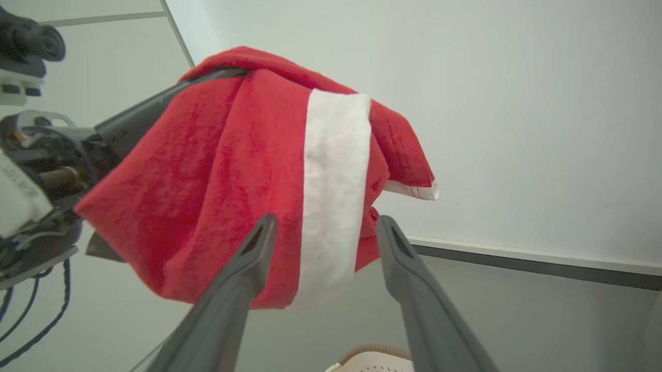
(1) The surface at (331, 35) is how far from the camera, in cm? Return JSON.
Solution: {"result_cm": 61.9}
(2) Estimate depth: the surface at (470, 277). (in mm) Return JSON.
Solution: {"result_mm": 702}
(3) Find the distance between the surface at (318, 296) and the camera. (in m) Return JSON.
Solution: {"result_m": 0.126}
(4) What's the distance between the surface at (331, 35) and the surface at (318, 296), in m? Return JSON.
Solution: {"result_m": 0.682}
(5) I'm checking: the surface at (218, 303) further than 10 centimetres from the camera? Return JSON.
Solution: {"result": false}
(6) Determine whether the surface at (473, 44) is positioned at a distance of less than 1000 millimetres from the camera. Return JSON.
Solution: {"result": true}
